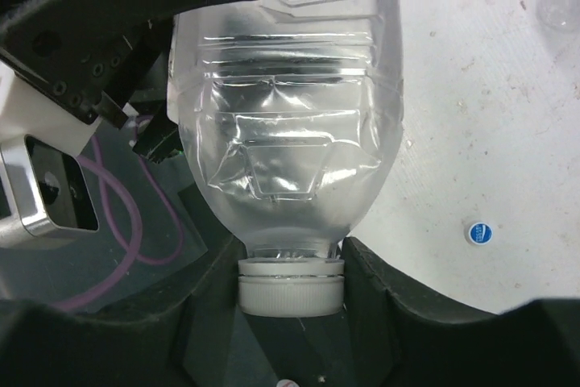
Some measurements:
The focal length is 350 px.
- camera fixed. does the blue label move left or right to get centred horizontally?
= left
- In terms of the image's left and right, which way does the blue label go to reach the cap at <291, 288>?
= left
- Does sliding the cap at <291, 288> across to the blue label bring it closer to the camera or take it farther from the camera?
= farther
